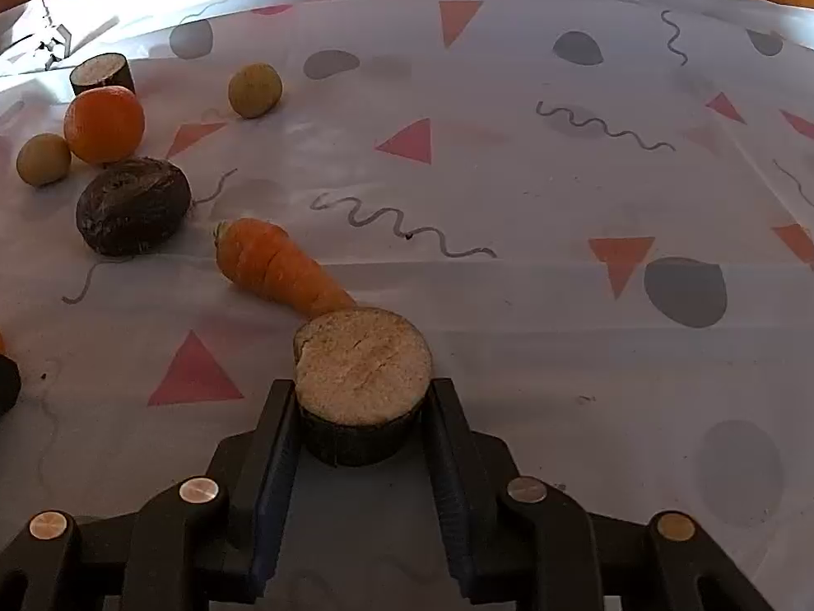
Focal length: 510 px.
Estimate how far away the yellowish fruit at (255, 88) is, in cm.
24.2
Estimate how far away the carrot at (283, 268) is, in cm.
15.0
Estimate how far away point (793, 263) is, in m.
0.139
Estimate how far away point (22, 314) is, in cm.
15.0
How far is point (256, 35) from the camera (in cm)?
27.3
